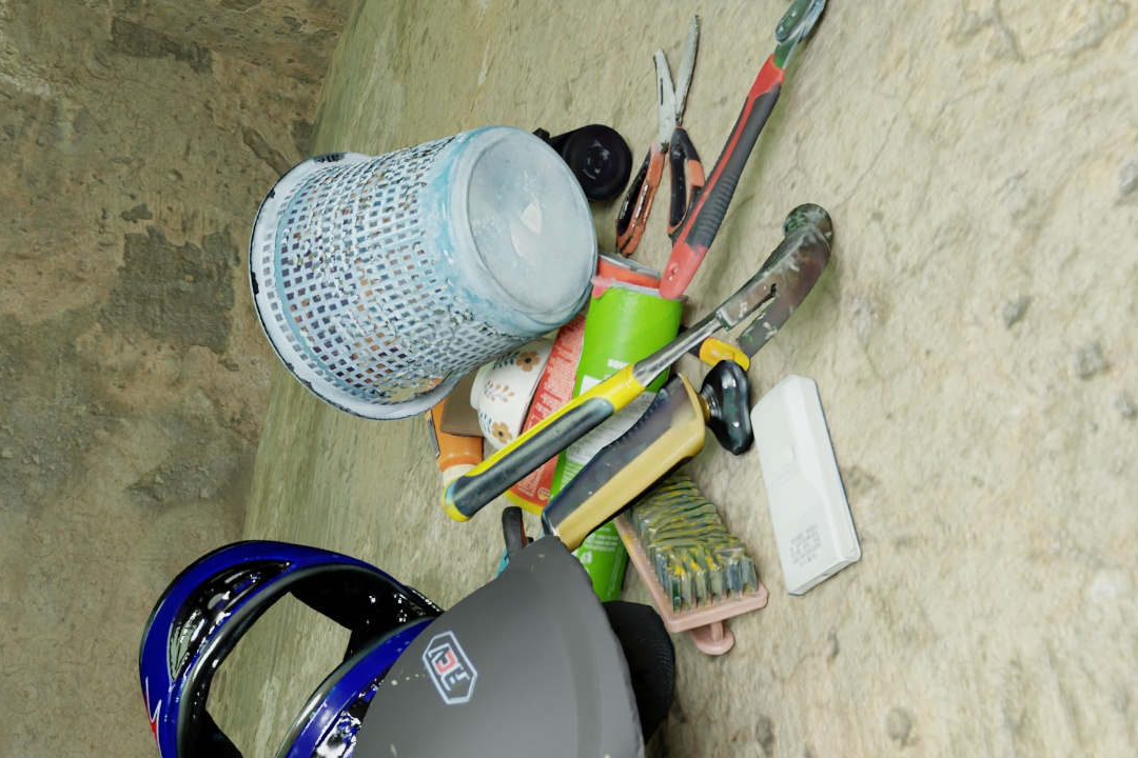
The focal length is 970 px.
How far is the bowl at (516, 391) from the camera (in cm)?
85.7
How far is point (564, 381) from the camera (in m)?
0.749
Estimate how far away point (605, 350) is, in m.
0.673
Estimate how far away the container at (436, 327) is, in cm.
117.5
